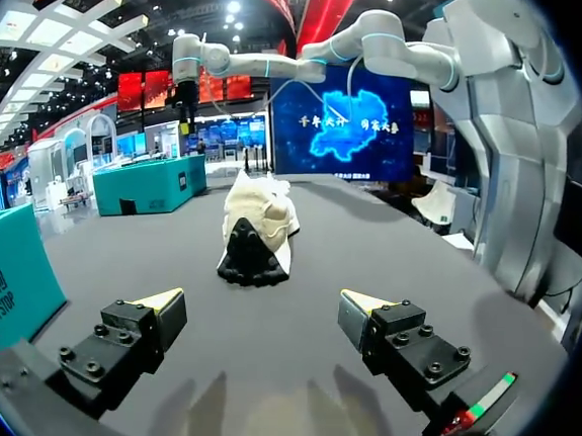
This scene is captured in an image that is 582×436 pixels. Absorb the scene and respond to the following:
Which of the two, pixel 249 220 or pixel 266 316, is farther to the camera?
pixel 249 220

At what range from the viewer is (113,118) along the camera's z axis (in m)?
4.262

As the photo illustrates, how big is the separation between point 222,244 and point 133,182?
0.377 meters

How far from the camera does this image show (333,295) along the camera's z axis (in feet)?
0.737

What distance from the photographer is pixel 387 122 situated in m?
2.340

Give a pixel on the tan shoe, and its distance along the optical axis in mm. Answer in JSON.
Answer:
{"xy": [255, 234], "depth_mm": 220}

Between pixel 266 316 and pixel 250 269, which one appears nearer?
pixel 266 316

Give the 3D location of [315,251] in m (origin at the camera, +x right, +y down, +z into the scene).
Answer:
(0.038, 0.051, 0.325)

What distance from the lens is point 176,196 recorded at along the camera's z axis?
0.552 m

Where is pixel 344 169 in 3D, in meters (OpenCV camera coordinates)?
(0.669, -0.597, 2.555)

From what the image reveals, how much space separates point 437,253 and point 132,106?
6988mm

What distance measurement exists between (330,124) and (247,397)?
2.578 meters

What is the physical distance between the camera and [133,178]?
0.473 metres

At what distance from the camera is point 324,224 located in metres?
0.436

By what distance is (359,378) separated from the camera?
0.403 feet

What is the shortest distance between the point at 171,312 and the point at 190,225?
1.278 feet

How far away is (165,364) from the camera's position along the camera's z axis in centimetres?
12.3
